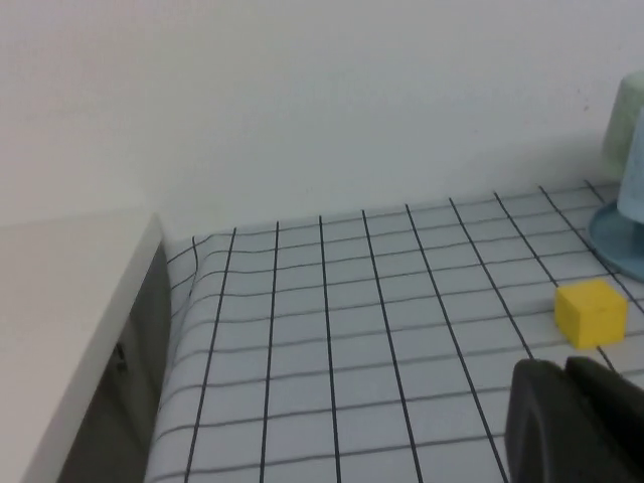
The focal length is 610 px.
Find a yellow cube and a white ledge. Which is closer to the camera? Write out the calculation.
Yellow cube: at (591, 313), depth ≈ 47.8 cm
White ledge: at (60, 303), depth ≈ 59.7 cm
Compare the depths: 47.8 < 59.7
Answer: yellow cube
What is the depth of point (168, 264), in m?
0.76
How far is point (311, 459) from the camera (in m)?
0.42
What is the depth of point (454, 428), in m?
0.43
